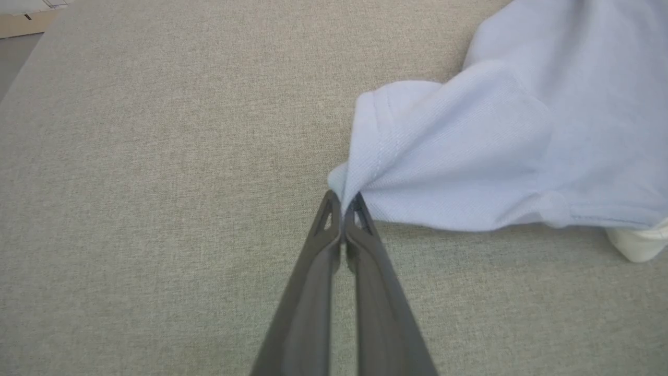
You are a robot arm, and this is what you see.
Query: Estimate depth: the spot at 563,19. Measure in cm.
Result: About 18.6 cm
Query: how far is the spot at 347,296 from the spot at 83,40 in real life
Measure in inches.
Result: About 13.3 in
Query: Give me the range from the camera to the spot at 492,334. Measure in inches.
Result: About 5.4 in
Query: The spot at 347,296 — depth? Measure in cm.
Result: About 14.0 cm
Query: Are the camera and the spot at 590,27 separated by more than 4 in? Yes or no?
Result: Yes
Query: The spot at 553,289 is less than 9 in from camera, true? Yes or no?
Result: Yes
